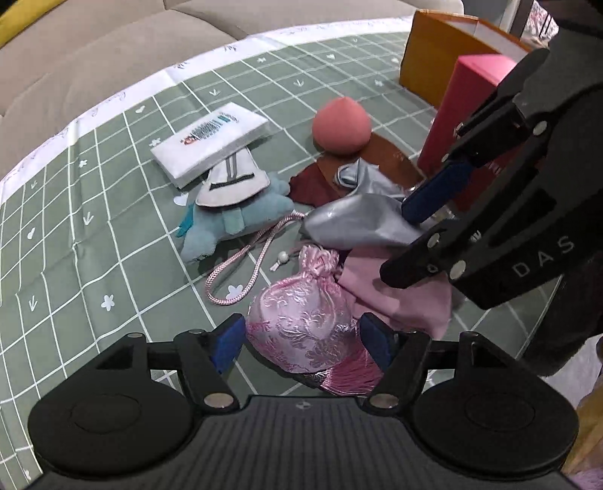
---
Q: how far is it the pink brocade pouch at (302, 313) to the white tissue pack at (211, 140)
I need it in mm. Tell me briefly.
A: That's roughly 165 millimeters.
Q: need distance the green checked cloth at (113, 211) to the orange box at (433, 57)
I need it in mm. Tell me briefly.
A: Best guess: 370 millimeters.
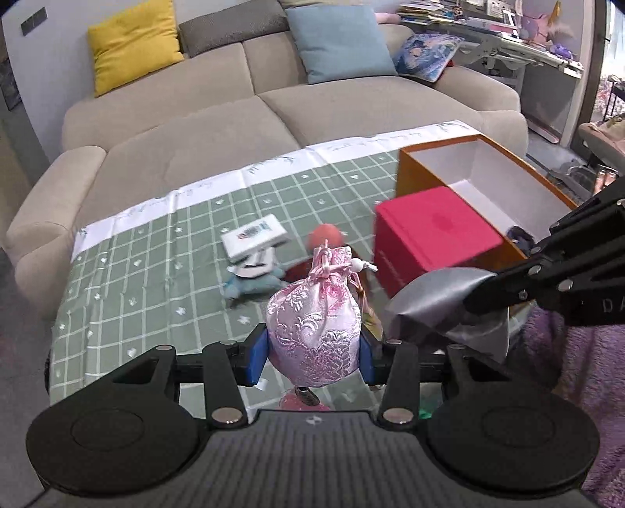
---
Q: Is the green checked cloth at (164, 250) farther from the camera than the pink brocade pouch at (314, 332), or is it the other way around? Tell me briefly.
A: The green checked cloth, it's more distant.
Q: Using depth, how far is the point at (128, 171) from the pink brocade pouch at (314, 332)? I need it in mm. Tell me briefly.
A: About 888 millimeters.
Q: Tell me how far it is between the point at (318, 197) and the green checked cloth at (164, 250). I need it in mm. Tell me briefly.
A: The distance is about 301 millimeters.
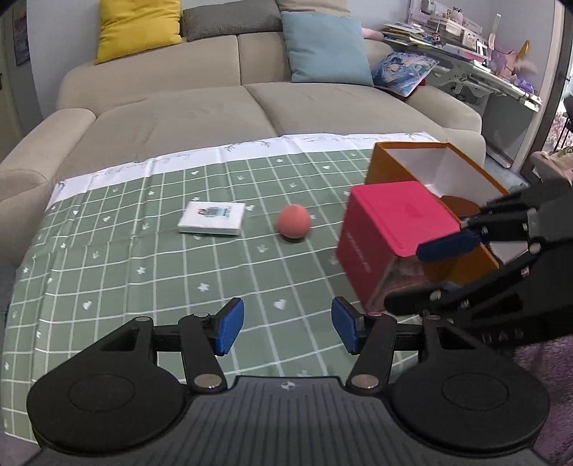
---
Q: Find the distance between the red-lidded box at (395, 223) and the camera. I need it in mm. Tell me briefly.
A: 267 millimeters from the camera.
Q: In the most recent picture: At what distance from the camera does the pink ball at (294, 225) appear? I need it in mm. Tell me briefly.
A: Approximately 380 millimeters.
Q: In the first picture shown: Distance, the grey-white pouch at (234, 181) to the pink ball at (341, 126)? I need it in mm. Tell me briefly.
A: They're about 97 millimeters apart.
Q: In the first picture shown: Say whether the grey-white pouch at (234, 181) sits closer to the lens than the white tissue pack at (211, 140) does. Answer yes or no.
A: yes
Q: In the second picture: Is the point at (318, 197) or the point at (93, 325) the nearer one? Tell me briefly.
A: The point at (93, 325) is closer to the camera.
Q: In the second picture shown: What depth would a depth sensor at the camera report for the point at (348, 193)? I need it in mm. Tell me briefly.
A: 537 millimeters or so.
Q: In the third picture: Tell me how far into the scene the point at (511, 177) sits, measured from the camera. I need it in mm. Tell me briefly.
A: It's roughly 1498 millimeters from the lens.
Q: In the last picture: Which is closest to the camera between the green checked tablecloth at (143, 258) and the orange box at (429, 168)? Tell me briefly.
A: The green checked tablecloth is closer to the camera.
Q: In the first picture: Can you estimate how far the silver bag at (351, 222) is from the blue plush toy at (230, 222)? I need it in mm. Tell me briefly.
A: Best guess: 72 millimeters.
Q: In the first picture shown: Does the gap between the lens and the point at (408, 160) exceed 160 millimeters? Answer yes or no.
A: yes
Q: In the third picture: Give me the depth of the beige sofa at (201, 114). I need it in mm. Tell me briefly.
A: 743 millimeters or so.
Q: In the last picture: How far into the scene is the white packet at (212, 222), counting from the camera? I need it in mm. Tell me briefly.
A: 390 millimeters from the camera.
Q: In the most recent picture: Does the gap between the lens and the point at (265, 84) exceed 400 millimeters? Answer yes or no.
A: yes
